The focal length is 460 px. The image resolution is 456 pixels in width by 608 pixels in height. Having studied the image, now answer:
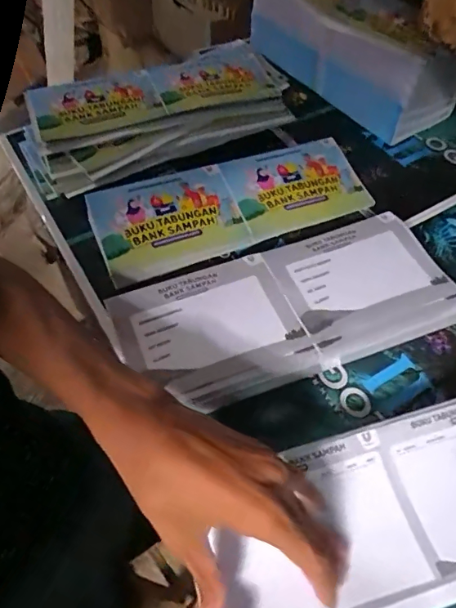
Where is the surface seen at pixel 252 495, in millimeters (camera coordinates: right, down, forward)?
(13, 102, 247)

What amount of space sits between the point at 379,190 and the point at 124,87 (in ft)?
1.133

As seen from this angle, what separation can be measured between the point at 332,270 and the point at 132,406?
245 millimetres

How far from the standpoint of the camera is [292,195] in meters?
0.525

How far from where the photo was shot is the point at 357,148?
1.966ft

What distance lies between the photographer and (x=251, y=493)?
247 mm

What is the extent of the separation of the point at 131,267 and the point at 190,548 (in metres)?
0.279

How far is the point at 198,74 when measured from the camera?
2.013ft

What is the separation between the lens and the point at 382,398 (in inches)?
16.02

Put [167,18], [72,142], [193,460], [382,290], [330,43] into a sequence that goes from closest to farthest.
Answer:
[193,460], [382,290], [72,142], [330,43], [167,18]

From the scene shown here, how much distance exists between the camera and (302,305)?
422mm

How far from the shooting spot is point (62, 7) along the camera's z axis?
4.006ft

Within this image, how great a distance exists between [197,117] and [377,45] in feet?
0.748

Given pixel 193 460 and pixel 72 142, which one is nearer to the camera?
pixel 193 460

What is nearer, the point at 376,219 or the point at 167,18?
the point at 376,219

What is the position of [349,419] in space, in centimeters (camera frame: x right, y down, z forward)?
(10.3, 9.8, 39.3)

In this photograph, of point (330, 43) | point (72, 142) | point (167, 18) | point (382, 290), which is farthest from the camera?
point (167, 18)

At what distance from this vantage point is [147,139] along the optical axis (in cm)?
56.0

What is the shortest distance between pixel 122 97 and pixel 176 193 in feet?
0.570

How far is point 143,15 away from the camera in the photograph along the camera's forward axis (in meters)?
1.075

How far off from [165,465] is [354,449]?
0.155 metres

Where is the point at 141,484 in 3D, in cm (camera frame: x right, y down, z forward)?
(-4.8, 10.1, 26.1)

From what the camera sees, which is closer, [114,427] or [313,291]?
[114,427]
